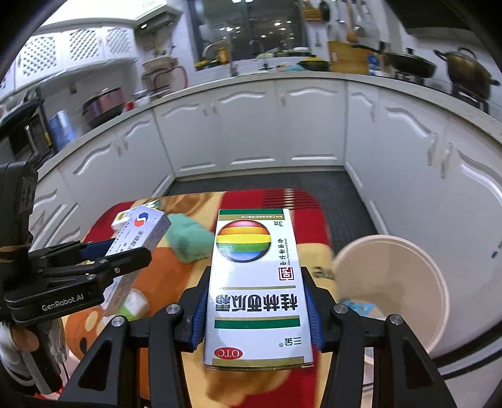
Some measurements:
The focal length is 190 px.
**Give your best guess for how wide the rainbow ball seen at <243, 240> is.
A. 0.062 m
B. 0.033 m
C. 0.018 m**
B

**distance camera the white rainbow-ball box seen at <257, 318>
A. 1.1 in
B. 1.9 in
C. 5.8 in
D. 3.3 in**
D

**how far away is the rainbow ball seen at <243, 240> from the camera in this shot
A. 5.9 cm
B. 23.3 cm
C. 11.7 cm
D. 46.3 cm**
C

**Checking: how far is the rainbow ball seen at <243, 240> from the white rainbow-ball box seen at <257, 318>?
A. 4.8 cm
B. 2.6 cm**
A

